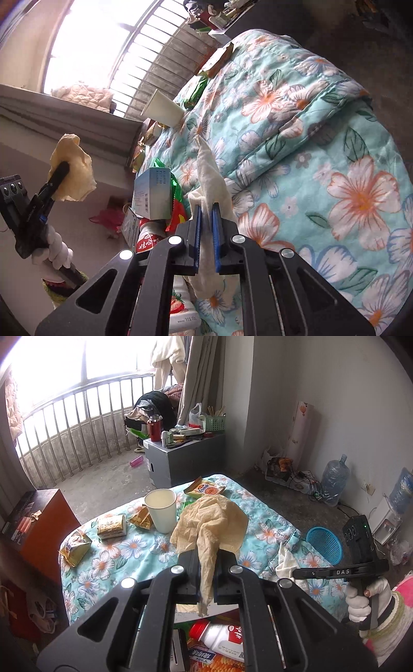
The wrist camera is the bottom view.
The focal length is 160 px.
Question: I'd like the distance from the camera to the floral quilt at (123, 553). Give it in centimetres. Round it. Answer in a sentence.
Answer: Relative to the camera, the floral quilt at (123, 553) sits at a depth of 30 centimetres.

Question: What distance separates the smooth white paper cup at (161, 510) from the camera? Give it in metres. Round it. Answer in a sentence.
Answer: From where the picture was taken, the smooth white paper cup at (161, 510) is about 0.31 metres away.

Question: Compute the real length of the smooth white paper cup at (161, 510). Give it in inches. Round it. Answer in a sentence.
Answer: The actual length of the smooth white paper cup at (161, 510) is close to 4 inches.

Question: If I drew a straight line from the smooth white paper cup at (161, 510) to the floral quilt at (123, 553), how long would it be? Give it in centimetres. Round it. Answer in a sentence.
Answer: The vector from the smooth white paper cup at (161, 510) to the floral quilt at (123, 553) has a length of 13 centimetres.

